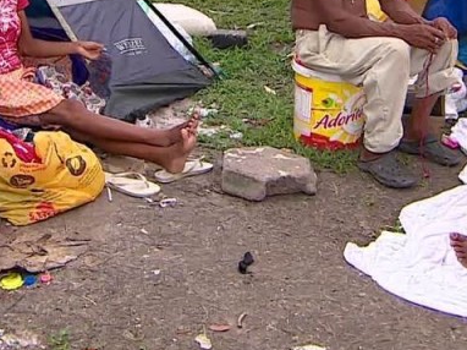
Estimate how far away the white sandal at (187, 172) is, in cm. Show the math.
Edge pixels: (154, 179), (213, 163)
Physical size ~ 27.4 cm
Size in pixels = sqrt((213 - 154)**2 + (179 - 163)**2) = 61 px
Focal length ~ 970 px
Depth = focal length * physical size / size in pixels = 970 * 27.4 / 61 = 435.7 cm
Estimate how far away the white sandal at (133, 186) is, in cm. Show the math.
Edge pixels: (105, 181), (161, 188)
Physical size ~ 24.1 cm
Size in pixels = sqrt((161 - 105)**2 + (188 - 181)**2) = 56 px
Depth = focal length * physical size / size in pixels = 970 * 24.1 / 56 = 417.4 cm
